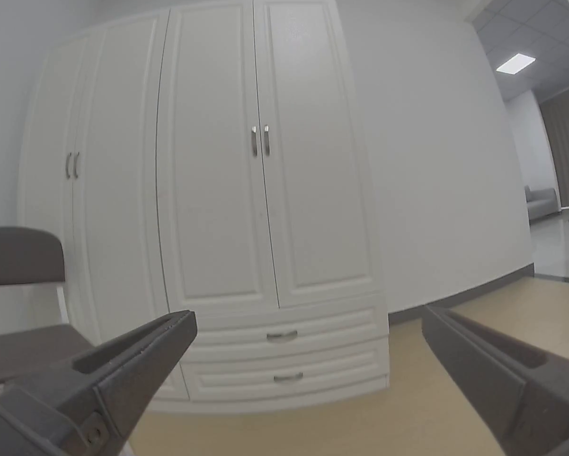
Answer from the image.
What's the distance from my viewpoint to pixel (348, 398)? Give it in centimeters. 89.6cm.
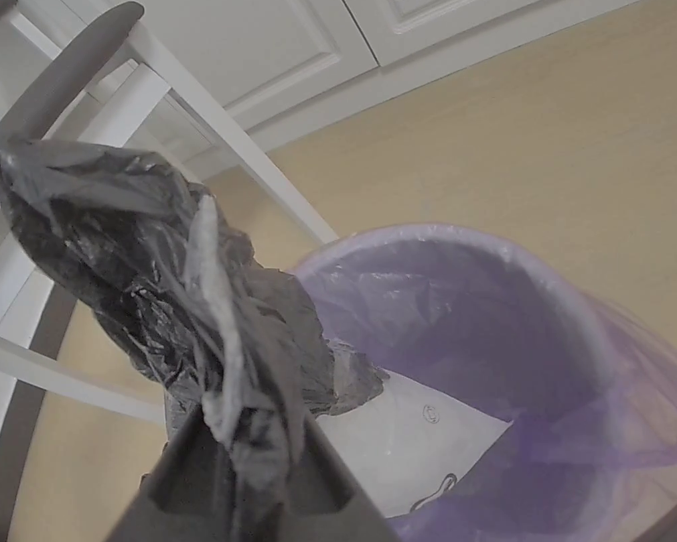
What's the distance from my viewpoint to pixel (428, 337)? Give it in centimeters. 26.5cm.
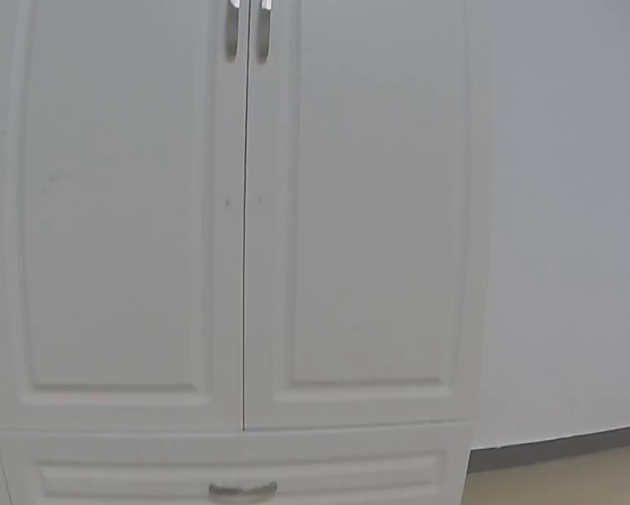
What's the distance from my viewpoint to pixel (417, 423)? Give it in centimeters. 65.6cm.
